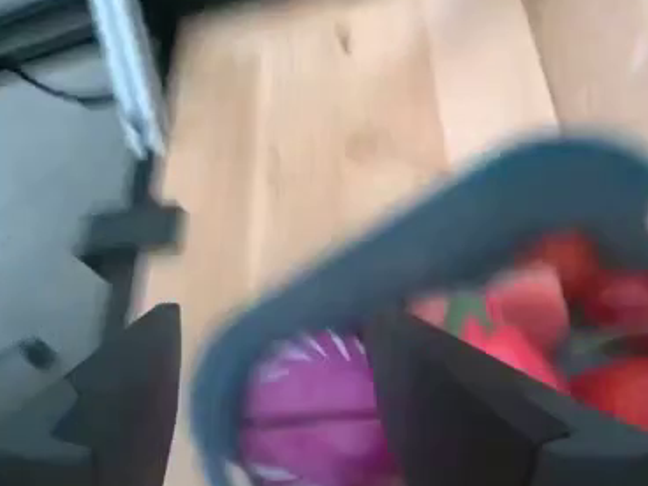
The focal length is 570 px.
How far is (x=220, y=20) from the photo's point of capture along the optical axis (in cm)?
36.8

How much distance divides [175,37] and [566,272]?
0.944 ft

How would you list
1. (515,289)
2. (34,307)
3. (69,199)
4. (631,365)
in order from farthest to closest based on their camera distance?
(69,199)
(34,307)
(515,289)
(631,365)

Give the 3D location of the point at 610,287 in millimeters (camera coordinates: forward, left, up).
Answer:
(198, -89, -14)

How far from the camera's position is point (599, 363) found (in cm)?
19.0

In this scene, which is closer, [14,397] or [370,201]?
[370,201]

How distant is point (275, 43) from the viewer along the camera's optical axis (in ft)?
1.12

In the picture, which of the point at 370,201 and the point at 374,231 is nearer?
the point at 374,231

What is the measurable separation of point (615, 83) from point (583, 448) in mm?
244

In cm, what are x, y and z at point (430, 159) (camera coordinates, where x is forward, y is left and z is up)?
(27.0, -4.7, 3.8)

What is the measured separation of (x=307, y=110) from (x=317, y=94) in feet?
0.04

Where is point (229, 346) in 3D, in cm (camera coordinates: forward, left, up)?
(18.8, 3.2, -3.4)

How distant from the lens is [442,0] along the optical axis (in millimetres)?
321

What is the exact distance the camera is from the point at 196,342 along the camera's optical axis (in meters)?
0.25

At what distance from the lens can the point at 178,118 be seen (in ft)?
1.09

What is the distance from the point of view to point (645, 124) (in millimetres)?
253

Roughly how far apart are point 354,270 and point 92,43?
0.30 metres

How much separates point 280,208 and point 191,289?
59mm

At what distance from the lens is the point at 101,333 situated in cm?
27.0

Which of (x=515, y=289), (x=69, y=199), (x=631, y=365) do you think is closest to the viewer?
(x=631, y=365)

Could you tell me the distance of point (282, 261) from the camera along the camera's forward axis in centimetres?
26.4

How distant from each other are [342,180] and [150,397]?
0.21 m
